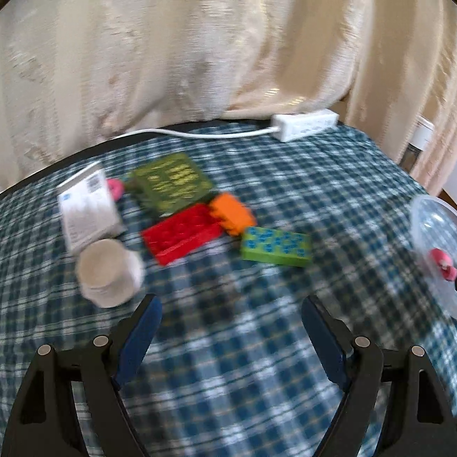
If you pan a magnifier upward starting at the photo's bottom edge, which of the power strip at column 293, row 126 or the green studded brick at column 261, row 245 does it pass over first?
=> The green studded brick
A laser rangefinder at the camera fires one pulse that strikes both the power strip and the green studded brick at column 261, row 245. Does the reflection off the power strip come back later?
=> Yes
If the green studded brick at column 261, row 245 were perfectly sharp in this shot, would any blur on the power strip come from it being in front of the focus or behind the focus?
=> Behind the focus
